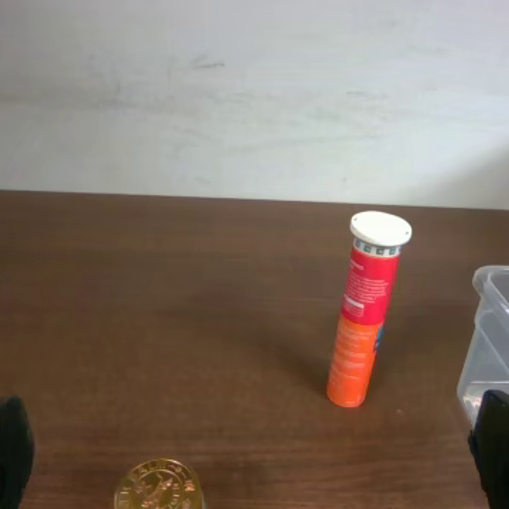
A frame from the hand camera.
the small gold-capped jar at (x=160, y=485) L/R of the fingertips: Left.
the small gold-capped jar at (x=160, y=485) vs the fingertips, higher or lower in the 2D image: Lower.
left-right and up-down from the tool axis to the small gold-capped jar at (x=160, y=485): Left 2.1 in, down 6.2 in.
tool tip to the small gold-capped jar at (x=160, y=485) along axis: 4.1 in.
